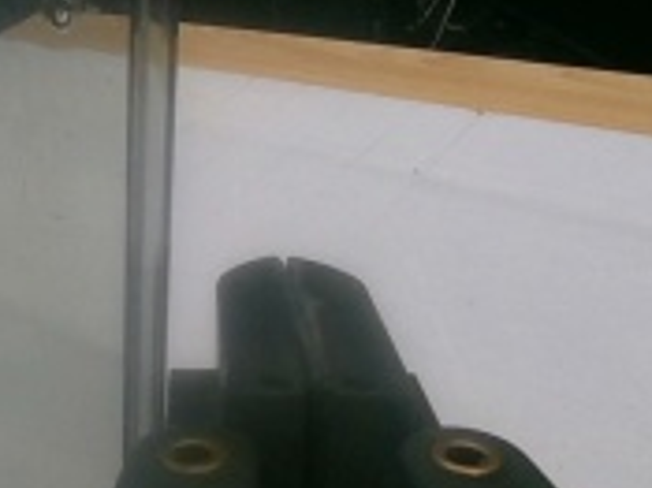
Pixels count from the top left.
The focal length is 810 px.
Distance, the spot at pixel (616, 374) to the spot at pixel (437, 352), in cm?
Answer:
4.8
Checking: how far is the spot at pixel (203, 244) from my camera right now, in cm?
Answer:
29.8
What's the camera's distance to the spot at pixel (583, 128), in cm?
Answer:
35.2
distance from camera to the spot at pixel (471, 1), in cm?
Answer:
183.4
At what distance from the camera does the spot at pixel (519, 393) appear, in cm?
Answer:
22.9
